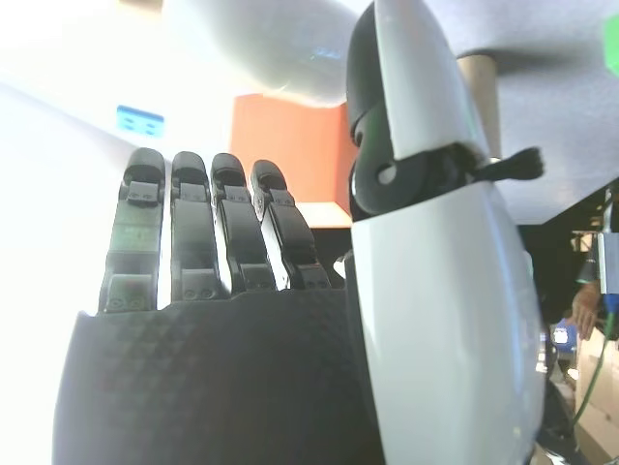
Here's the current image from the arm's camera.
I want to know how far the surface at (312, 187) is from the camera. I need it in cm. around 24.2 centimeters
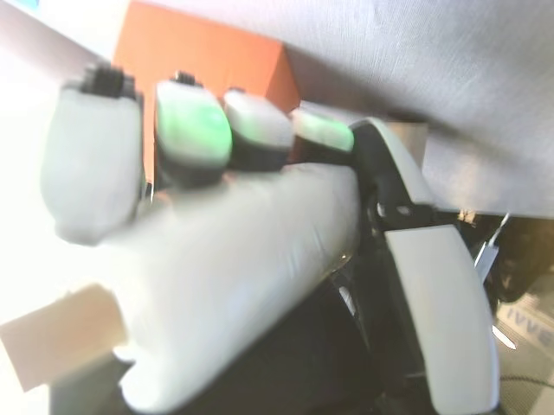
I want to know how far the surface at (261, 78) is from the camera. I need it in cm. around 14.2 centimeters
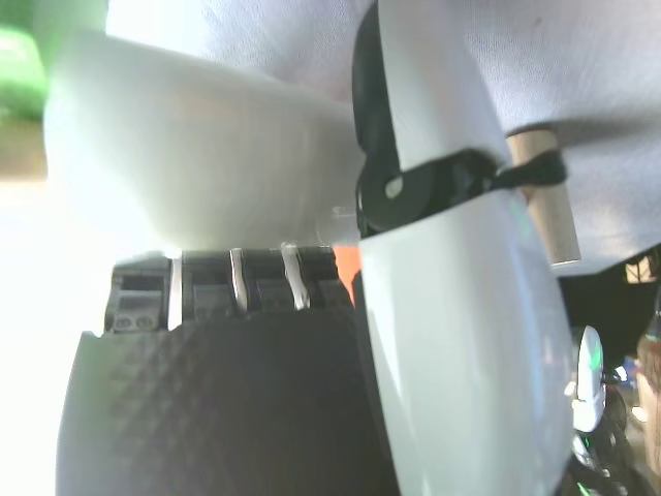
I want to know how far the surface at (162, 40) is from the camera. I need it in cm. around 10.3 centimeters
